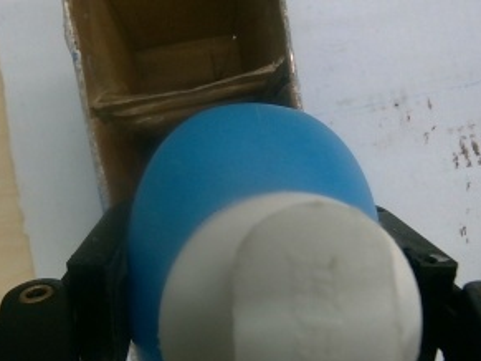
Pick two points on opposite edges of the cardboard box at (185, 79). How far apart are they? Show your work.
True size ≈ 10.5 cm
Edge pixels: (84, 103), (290, 56)
Apparent size = √((290 − 84)² + (103 − 56)²) = 211 px
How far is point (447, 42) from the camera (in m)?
0.340
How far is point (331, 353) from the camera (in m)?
0.052
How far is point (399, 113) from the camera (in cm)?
34.0
